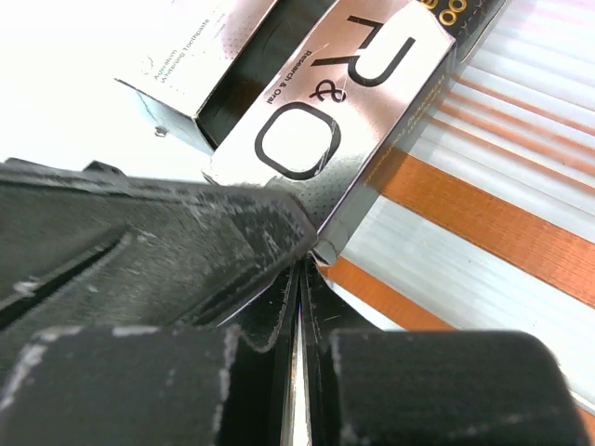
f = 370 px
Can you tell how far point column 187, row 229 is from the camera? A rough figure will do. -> roughly 7 centimetres
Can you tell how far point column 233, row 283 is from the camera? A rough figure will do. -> roughly 7 centimetres
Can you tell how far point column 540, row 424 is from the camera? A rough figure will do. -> roughly 3 centimetres
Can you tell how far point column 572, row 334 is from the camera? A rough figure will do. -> roughly 25 centimetres
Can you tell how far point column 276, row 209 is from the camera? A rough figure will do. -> roughly 8 centimetres
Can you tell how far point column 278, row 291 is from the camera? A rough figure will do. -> roughly 10 centimetres
